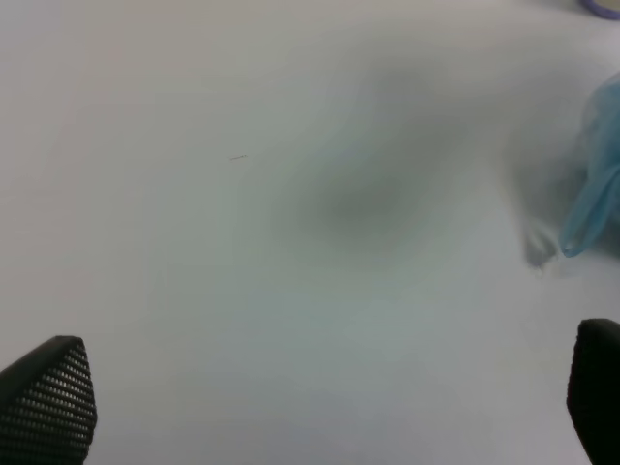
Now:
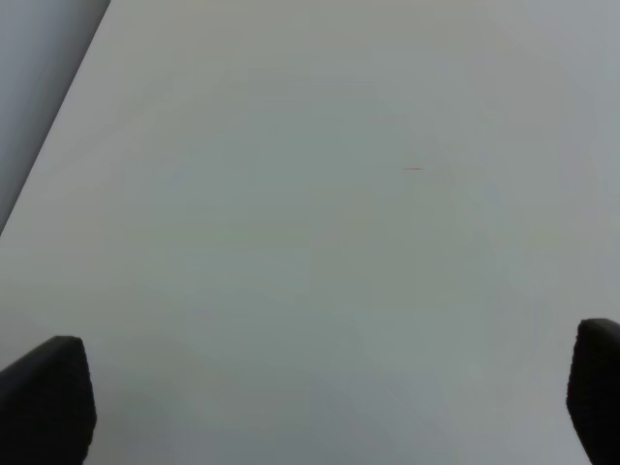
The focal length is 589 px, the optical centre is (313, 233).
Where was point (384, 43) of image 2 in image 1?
[173, 41]
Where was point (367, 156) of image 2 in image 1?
[190, 160]
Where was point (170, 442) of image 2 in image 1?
out of view
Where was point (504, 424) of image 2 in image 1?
[389, 374]
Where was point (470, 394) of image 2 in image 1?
[352, 357]
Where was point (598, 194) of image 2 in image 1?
[411, 134]
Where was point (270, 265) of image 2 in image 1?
[122, 301]
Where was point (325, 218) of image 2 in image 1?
[165, 235]
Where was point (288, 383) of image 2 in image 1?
[175, 413]
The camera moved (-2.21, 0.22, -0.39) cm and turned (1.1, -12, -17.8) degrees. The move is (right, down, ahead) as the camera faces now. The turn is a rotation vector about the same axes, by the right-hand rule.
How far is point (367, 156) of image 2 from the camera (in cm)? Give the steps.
In image 1: (190, 160)
Lens distortion: small
Without the rotation = (190, 160) rotated by (-1.1, 12, 17.8) degrees = (339, 158)
Parallax in x = 339 - 367 = -28 px
Pixels from centre = 339 - 313 = 26 px
Depth = (focal length * move right - pixels from centre * move ahead) / parallax = (589 * (-2.21) - 26 * (-0.39)) / (-28) = (-1301.69 - (-10.14)) / (-28) = -1291.55 / (-28) = 46.1 cm
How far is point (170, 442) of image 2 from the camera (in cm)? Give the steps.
In image 1: out of view, so can't triangulate
Depth: about 35.0 cm
